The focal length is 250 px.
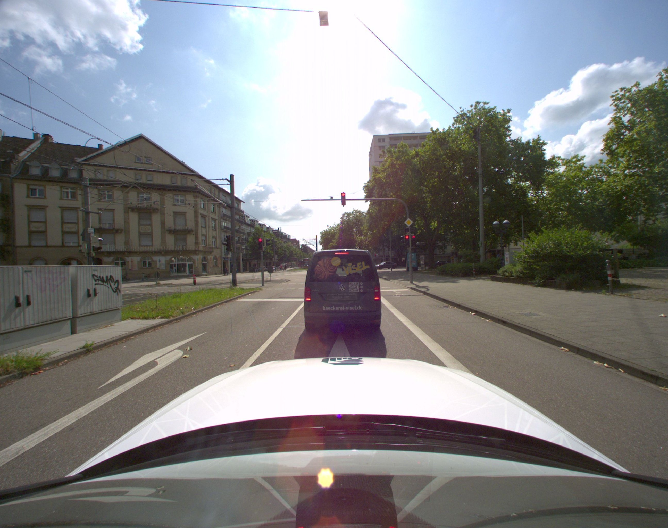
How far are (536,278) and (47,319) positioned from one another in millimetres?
15731

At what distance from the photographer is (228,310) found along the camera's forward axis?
8.28 metres

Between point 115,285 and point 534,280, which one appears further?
point 534,280

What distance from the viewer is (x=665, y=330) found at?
14.5ft

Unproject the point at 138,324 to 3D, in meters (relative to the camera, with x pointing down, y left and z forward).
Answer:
(1.48, 4.79, 6.00)

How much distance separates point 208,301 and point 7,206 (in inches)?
2008

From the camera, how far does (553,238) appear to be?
444 inches

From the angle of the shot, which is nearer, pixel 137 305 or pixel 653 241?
pixel 137 305

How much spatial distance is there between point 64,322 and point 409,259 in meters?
29.4

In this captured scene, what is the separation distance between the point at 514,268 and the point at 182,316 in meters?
14.6

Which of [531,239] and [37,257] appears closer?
[531,239]

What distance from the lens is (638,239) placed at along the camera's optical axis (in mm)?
21121

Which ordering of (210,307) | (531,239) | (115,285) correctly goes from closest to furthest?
(115,285)
(210,307)
(531,239)

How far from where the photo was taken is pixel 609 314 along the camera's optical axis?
5.74 metres

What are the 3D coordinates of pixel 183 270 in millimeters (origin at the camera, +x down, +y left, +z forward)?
(1447, 29660, 47732)

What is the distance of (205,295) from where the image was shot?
34.1ft

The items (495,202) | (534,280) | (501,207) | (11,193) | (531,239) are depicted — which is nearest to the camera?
(534,280)

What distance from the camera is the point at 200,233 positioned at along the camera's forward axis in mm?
46336

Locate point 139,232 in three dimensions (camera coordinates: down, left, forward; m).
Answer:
(-4.91, 33.51, 41.97)

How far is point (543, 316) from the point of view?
592cm

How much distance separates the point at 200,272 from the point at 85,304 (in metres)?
44.9

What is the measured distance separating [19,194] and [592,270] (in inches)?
2483

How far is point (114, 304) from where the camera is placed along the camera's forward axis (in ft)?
20.3
